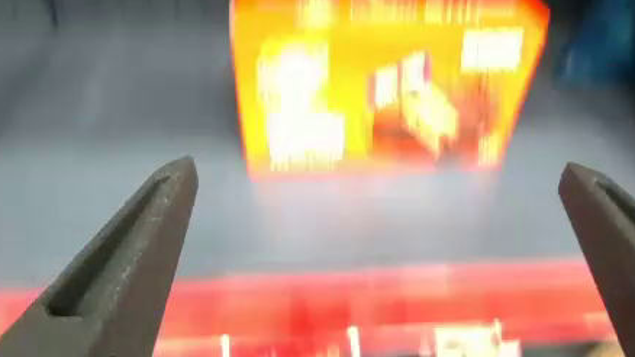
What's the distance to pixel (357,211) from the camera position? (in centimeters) 27.9 centimeters
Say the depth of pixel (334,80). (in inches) 10.0 inches
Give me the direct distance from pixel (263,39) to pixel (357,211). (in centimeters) 11.0 centimeters
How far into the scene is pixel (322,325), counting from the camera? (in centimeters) 25.3 centimeters
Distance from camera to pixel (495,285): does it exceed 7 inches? yes
